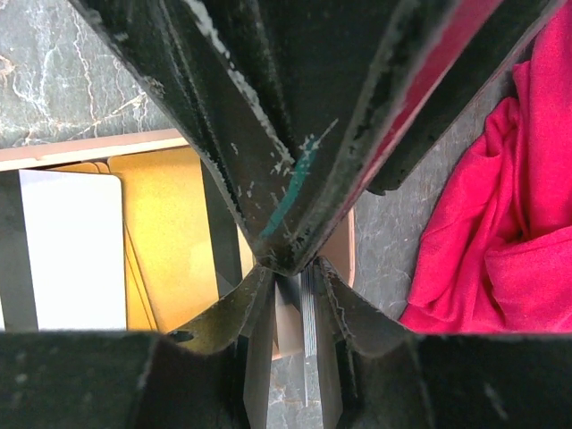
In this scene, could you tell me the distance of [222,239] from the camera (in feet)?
0.59

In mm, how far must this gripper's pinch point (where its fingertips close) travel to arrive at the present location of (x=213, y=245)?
46

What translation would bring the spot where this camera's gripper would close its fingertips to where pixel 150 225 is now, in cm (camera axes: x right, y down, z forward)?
(-5.9, -1.3, 1.5)

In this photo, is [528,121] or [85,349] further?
[528,121]

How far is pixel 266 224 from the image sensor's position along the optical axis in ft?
0.26

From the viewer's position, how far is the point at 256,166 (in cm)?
6.6

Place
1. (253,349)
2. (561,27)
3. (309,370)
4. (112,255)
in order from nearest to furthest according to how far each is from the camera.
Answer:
(253,349), (112,255), (561,27), (309,370)

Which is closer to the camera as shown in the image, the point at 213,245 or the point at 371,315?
the point at 371,315

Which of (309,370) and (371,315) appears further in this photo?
(309,370)

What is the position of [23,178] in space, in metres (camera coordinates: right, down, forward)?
(-0.096, -0.013, 0.143)

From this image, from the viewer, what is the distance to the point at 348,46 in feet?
0.14

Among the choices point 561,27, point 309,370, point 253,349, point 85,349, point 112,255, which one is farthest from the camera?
point 309,370

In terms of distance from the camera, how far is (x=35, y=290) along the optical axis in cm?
15.8

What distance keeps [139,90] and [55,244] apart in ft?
0.23

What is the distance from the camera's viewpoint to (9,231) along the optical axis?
5.84 inches

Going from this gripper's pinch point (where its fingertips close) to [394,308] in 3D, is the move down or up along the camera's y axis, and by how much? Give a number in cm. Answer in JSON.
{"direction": "down", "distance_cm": 4.2}

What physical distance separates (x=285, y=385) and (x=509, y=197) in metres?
0.17

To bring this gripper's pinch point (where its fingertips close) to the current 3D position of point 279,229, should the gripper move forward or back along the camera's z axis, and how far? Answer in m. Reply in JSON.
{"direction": "back", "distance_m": 0.073}

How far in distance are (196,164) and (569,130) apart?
7.01 inches

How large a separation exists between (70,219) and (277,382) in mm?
151

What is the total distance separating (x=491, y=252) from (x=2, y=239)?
21.4 cm

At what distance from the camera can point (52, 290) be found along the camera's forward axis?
159 millimetres

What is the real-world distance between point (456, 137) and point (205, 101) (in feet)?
0.62

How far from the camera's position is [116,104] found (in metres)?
0.16

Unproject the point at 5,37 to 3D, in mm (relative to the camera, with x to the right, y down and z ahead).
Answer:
(-103, -65, 144)

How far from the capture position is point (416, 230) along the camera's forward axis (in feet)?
0.75

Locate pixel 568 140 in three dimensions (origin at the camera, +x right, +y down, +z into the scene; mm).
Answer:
(138, -36, 184)
